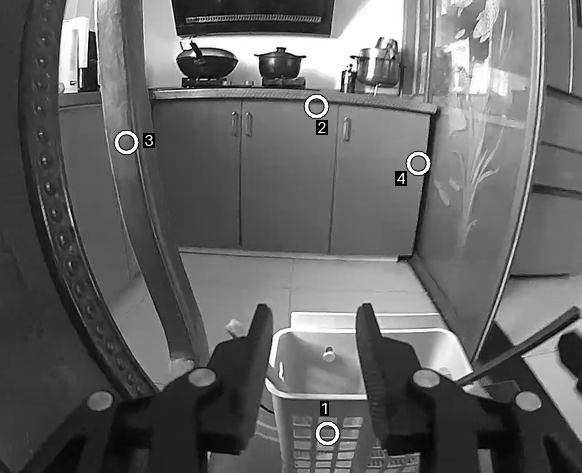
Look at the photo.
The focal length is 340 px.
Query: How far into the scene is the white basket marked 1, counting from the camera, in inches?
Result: 8.6 inches
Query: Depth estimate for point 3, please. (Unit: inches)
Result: 9.3 inches
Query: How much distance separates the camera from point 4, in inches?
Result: 58.1 inches
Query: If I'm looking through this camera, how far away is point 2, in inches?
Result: 54.5 inches
